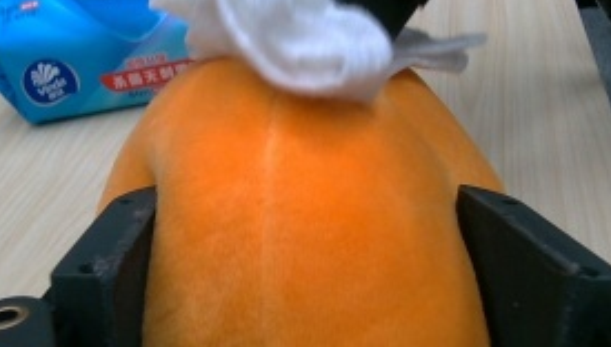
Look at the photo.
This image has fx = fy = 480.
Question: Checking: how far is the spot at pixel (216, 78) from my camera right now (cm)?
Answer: 9

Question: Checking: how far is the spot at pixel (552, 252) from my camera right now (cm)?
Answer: 7

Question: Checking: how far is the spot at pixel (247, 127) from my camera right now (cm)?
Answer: 8

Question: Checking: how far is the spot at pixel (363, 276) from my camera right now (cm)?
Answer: 7

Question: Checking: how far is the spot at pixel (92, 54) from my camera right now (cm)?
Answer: 27

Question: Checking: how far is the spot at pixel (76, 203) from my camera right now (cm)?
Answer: 25

